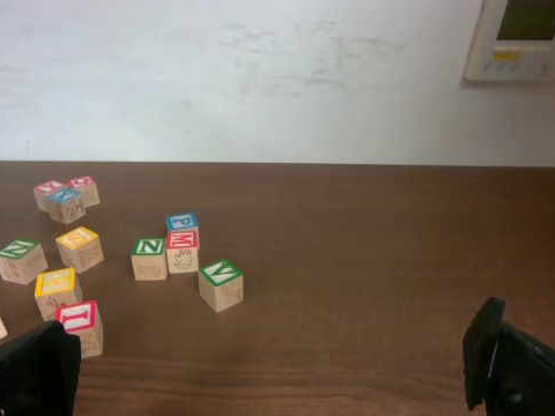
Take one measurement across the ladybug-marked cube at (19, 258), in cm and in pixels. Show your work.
Real size ≈ 4.1 cm
Edge pixels: (13, 242), (29, 282)
Size in the image = √((29 − 13)² + (282 − 242)²) = 43 px
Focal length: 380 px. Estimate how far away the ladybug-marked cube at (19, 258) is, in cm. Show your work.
Depth = focal length × real size ÷ size in the image = 380 × 4.1 ÷ 43 = 36.2 cm
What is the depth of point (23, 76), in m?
0.558
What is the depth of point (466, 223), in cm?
47.6
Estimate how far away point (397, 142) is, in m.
0.618
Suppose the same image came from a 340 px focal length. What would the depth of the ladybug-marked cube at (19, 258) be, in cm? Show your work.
Depth = focal length × real size ÷ size in the image = 340 × 4.1 ÷ 43 = 32.4 cm
